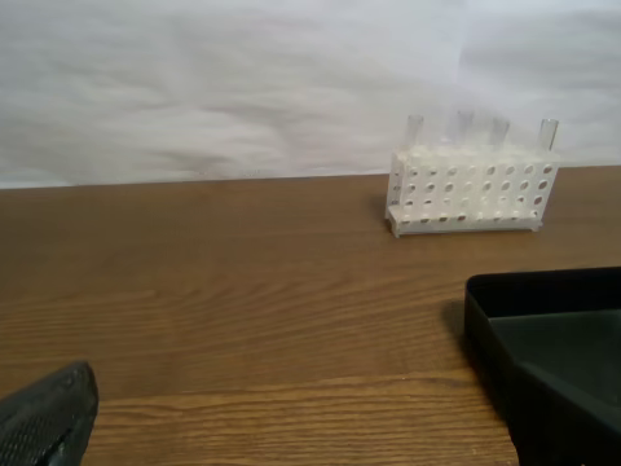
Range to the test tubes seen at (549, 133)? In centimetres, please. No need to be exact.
65 cm.
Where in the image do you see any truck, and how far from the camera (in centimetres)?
I can't tell, because I don't see any truck.
